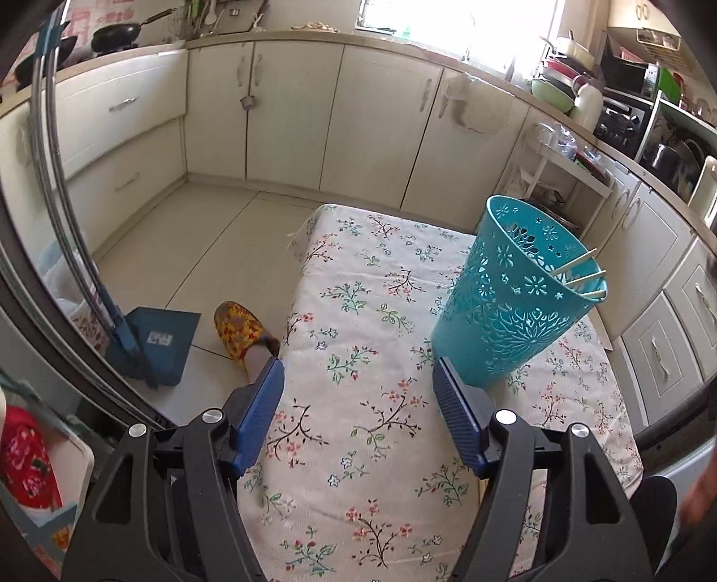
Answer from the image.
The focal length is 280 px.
the point at column 368, row 280 compared to the point at column 325, row 183, nearer: point at column 368, row 280
deeper object, the point at column 337, row 77 vs the point at column 368, row 512: point at column 337, row 77
the point at column 318, row 265 or the point at column 303, row 335 in front: point at column 303, row 335
the point at column 160, row 358 camera distance (m): 0.565
